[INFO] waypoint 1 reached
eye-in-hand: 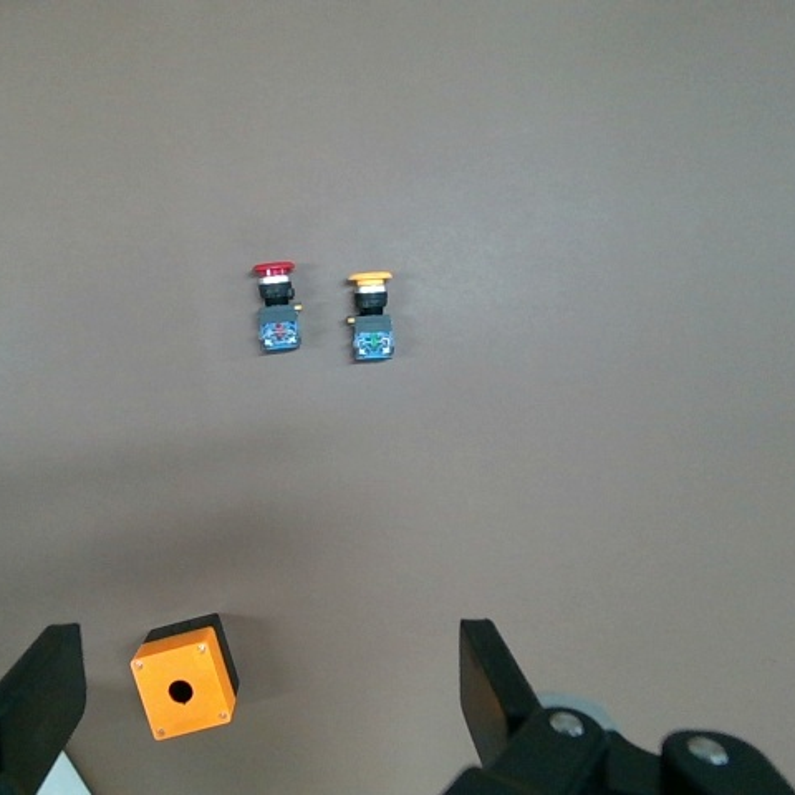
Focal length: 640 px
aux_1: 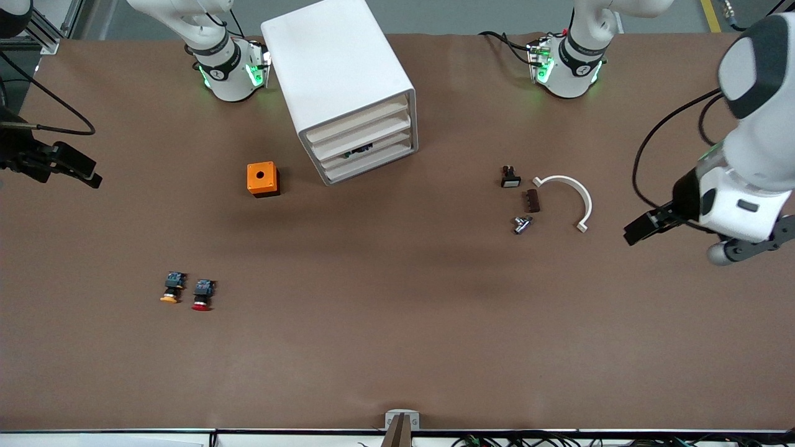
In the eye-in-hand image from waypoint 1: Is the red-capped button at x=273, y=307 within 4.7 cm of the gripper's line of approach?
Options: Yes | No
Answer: No
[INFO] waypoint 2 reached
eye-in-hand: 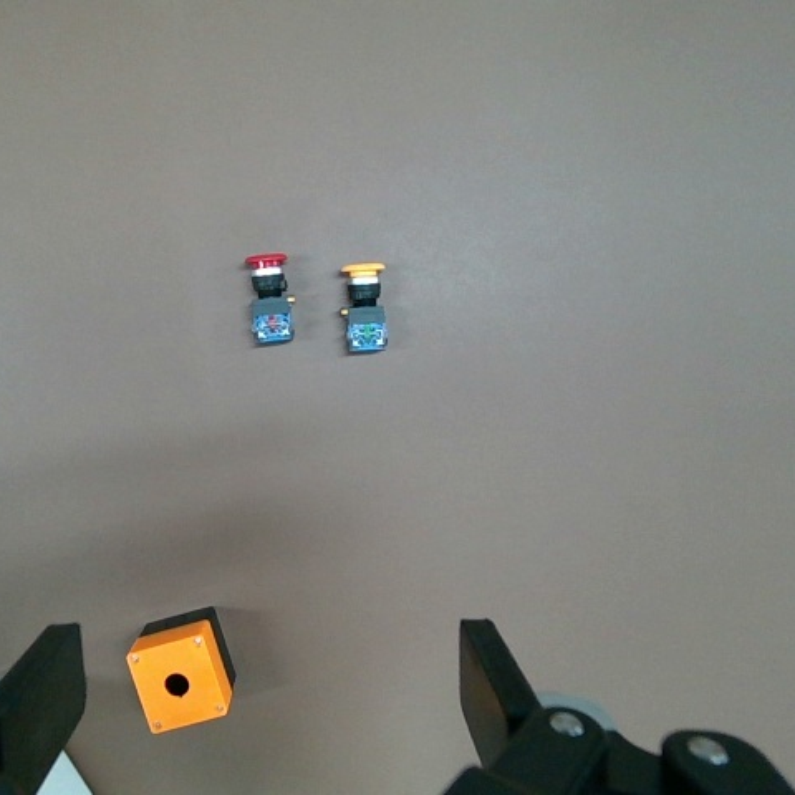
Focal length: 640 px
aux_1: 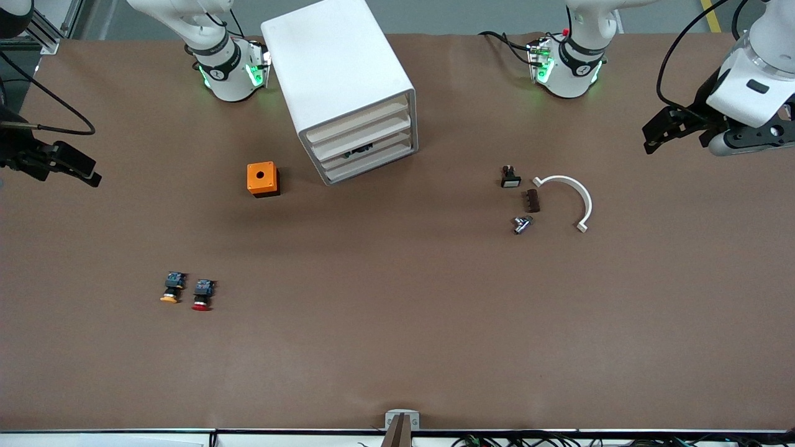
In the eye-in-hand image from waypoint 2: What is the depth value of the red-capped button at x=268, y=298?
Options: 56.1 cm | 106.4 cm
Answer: 56.1 cm
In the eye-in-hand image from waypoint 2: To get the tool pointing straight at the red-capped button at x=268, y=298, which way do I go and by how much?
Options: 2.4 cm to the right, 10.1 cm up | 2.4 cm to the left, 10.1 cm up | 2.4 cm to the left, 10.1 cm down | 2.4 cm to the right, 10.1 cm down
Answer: 2.4 cm to the left, 10.1 cm up
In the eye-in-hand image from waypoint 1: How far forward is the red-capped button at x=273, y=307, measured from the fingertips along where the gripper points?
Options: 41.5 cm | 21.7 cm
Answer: 41.5 cm
